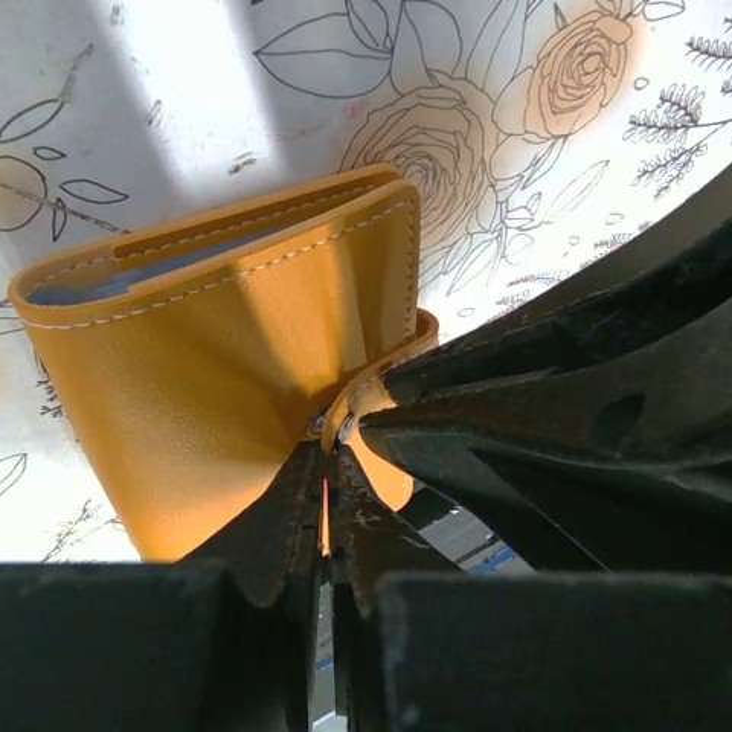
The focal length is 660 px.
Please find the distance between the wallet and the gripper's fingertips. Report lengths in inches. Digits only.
2.0
